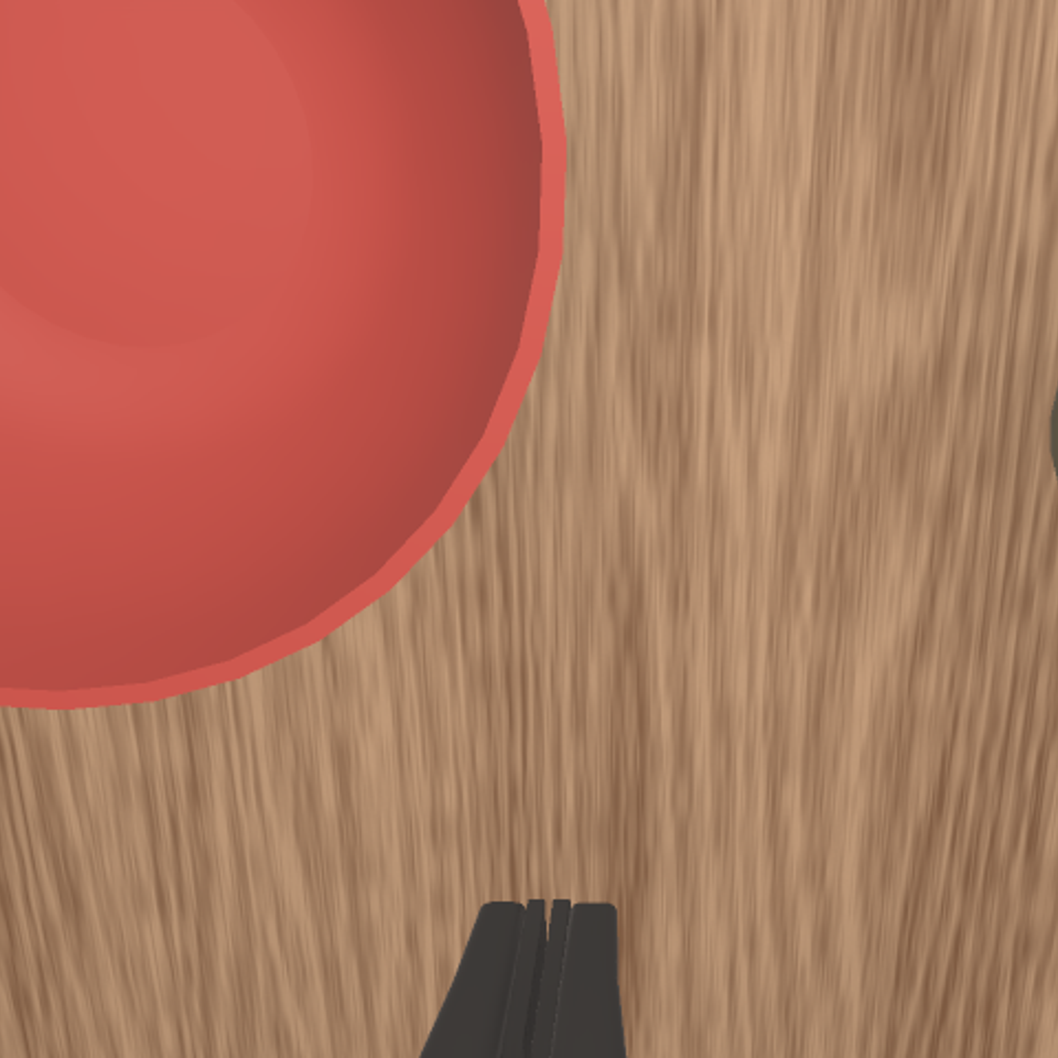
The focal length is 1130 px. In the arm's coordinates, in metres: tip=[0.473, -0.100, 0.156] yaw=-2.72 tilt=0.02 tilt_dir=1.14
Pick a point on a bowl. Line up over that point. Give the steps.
Bowl: pixel (239, 318)
Where the gripper would land: (604, 595)
Error right in the picture ≈ -0.060 m
Error up in the picture ≈ 0.050 m
Picture right, in the arm's axes = (cos(yaw), sin(yaw)) = (cos(-2.72), sin(-2.72)) = (-0.912, -0.409)
Picture up, in the arm's axes = (-sin(yaw), cos(yaw)) = (0.409, -0.912)
Move = error right × picture right + error up × picture up = -0.060 × (-0.912, -0.409) + 0.050 × (0.409, -0.912) = (0.075, -0.021) m
Target = tip + move = (0.473, -0.100) + (0.075, -0.021) = (0.548, -0.121) m
Distance to move = √(0.075² + (-0.021)²) = 0.078 m
Lined up to begin with (within 0.02 m)? 0.078 ≥ 0.02, so no
